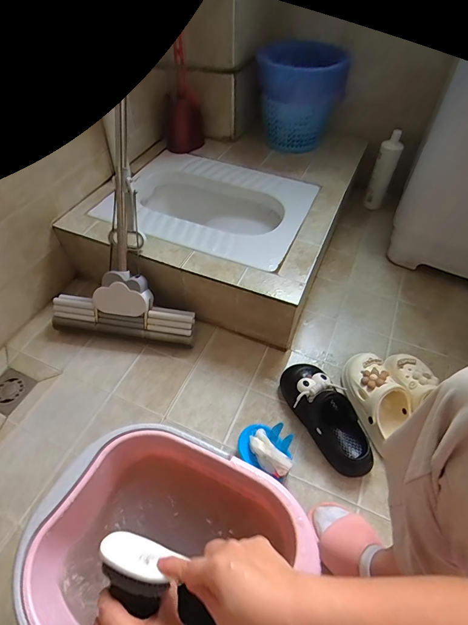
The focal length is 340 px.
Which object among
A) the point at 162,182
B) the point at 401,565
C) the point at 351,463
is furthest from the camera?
the point at 162,182

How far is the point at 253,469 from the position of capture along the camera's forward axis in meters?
0.533

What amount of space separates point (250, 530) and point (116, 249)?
0.681 metres

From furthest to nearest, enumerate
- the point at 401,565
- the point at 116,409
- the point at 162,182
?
the point at 162,182 > the point at 116,409 > the point at 401,565

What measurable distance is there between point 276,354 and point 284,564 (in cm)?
58.6

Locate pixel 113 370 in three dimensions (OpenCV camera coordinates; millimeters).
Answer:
(-309, 148, 877)

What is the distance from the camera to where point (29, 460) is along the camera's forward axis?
2.375ft

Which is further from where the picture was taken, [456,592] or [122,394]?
[122,394]

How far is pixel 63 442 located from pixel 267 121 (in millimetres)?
1212

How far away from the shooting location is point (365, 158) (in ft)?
4.574

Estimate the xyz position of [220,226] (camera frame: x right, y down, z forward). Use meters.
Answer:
(-0.047, -0.306, 1.226)

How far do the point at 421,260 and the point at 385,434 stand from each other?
0.575 meters

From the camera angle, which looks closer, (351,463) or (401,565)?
(401,565)

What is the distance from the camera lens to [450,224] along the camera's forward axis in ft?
2.565

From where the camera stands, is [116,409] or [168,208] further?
[168,208]

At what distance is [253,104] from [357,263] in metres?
0.726

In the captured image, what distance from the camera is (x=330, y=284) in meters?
1.096

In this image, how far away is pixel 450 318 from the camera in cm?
93.0

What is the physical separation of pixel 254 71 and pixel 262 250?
0.749 m

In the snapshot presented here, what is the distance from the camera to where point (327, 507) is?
0.665m

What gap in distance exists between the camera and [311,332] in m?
0.964

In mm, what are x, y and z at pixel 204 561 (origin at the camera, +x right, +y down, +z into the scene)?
(-29, 244, 336)

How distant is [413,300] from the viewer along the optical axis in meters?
1.002
